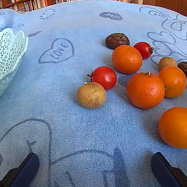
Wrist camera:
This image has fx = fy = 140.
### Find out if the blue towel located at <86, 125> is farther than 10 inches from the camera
No

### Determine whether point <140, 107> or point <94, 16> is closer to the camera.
Point <140, 107>

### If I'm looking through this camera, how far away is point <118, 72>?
7.1 inches

